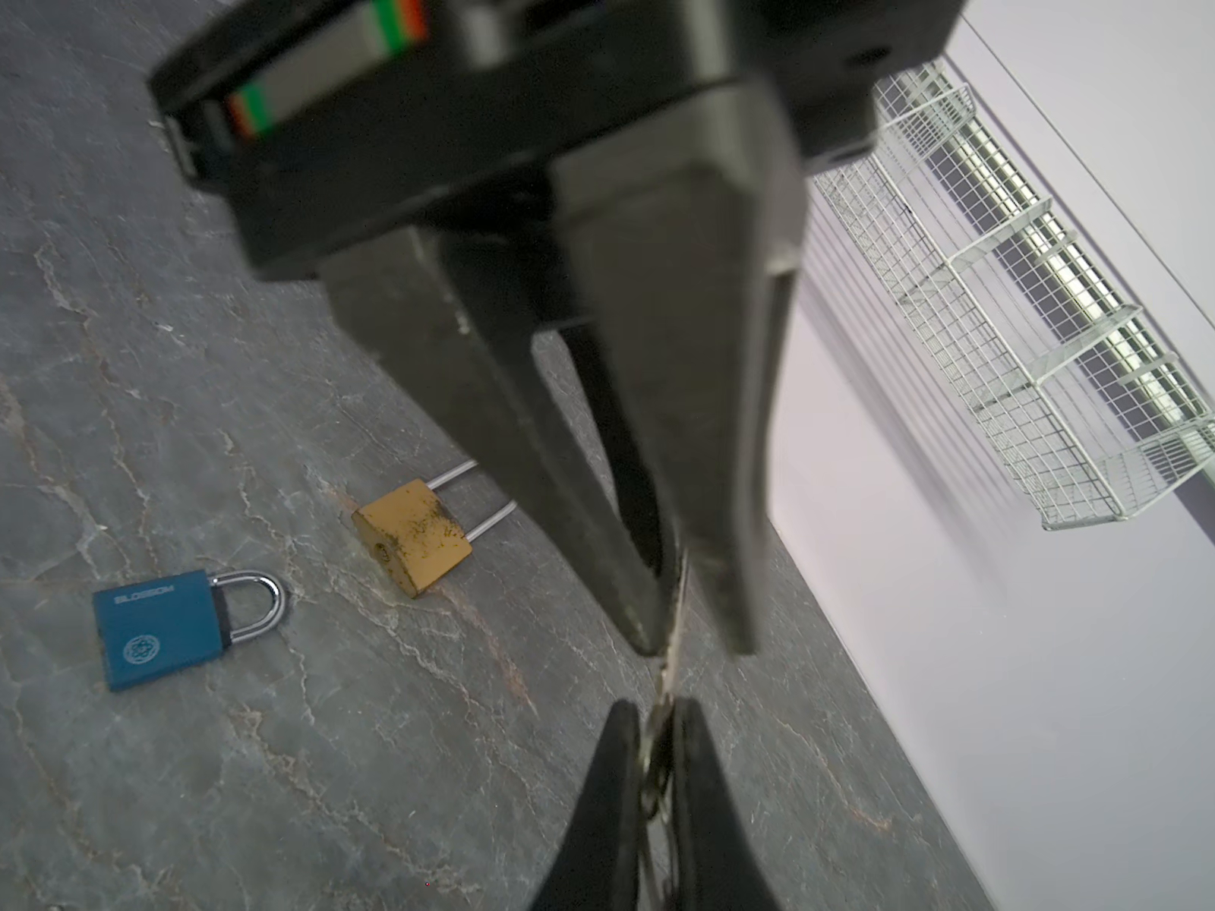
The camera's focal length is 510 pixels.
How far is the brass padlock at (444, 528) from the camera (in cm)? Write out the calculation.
Actual size ≈ 5.5 cm
Opposite edges: (408, 484), (466, 556)
Size in the image = √((466 − 408)² + (556 − 484)²) = 92 px
Distance from the camera = focal length × actual size / size in the image = 510 × 5.5 / 92 = 30.5 cm
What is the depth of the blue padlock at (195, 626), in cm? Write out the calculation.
Actual size ≈ 3.6 cm
Opposite edges: (184, 573), (203, 662)
Size in the image = √((203 − 184)² + (662 − 573)²) = 91 px
Distance from the camera = focal length × actual size / size in the image = 510 × 3.6 / 91 = 20.2 cm
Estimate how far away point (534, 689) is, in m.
0.321
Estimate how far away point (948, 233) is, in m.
0.526
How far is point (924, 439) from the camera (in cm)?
57.8
